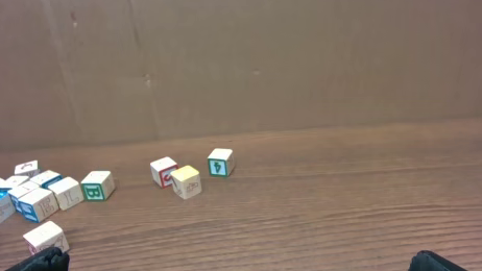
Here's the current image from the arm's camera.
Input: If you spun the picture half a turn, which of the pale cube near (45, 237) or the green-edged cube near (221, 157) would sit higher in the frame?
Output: the pale cube
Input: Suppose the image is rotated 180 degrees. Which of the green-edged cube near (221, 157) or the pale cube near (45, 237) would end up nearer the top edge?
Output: the pale cube
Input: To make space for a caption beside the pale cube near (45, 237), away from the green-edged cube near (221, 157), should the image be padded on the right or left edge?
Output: left
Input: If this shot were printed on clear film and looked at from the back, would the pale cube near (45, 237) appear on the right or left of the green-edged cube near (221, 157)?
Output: right
